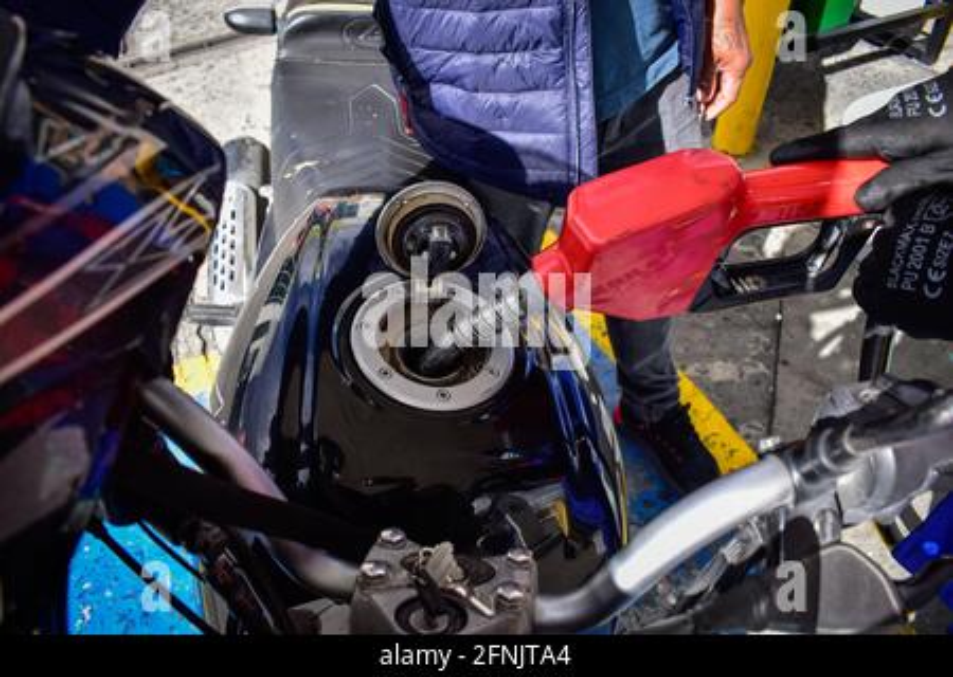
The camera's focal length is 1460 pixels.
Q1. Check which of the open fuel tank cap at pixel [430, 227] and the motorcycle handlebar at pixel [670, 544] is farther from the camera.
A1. The open fuel tank cap.

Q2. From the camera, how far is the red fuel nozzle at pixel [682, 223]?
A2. 1.017 metres.

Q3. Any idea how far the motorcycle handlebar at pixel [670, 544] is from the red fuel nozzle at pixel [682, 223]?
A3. 0.285 metres.

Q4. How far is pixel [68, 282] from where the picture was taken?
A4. 0.746 metres.

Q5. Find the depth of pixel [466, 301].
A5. 1.070 metres.

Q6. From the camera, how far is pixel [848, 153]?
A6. 1.112 metres.

